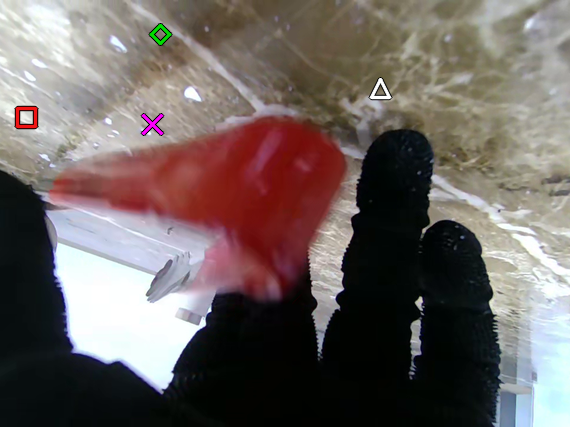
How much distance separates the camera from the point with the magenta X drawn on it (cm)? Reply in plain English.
About 12.9 cm from the camera.
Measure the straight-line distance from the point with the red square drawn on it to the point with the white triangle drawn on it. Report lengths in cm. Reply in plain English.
Close to 16.8 cm.
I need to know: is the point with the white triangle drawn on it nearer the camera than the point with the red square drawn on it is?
Yep.
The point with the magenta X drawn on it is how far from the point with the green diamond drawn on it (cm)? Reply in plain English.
Close to 4.7 cm.
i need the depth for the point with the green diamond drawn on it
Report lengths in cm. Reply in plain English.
Roughly 8.8 cm from the viewpoint.
